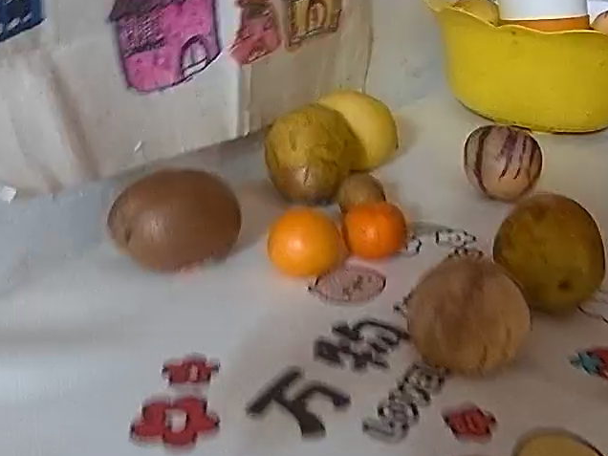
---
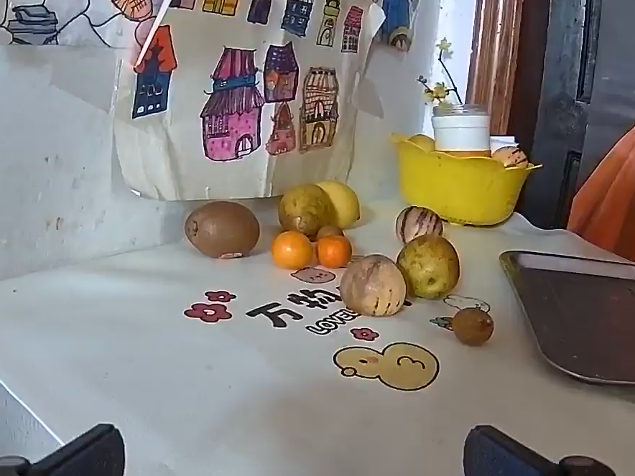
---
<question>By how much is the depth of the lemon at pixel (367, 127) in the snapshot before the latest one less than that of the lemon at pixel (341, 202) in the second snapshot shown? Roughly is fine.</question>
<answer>5in</answer>
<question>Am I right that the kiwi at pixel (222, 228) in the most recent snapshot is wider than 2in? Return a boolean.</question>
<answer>true</answer>
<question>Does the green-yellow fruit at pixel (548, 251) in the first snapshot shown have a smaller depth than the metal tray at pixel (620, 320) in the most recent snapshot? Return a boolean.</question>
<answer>true</answer>
